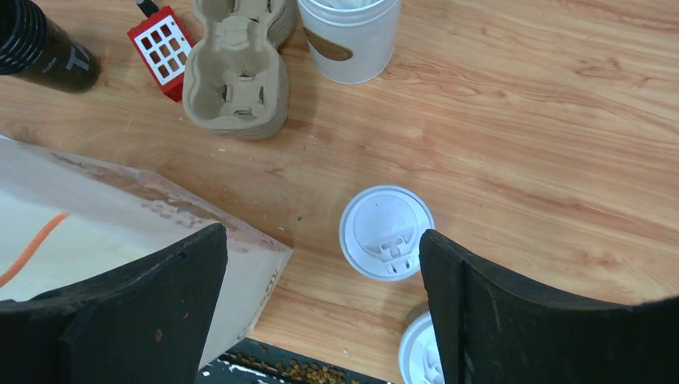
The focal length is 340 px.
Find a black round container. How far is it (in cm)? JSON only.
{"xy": [46, 59], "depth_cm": 37.1}
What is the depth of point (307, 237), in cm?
41.9
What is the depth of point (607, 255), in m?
0.395
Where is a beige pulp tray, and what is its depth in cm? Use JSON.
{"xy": [236, 83], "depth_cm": 40.1}
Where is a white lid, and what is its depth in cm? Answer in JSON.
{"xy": [387, 219], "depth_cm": 31.4}
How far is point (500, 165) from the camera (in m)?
0.412
